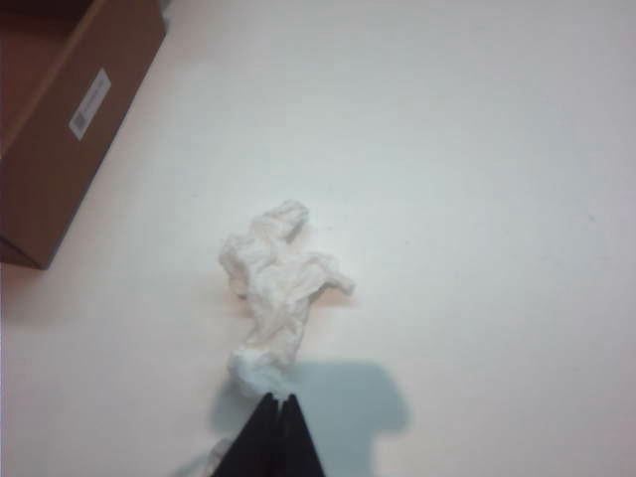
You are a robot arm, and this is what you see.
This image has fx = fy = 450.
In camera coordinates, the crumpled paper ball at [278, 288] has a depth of 20.5 cm.
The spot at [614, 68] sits 29.4 cm from the camera.
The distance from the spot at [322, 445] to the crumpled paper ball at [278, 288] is 7.1 cm.
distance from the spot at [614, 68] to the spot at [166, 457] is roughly 34.3 cm
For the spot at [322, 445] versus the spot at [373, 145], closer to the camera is the spot at [322, 445].
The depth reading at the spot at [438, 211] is 24.9 cm.
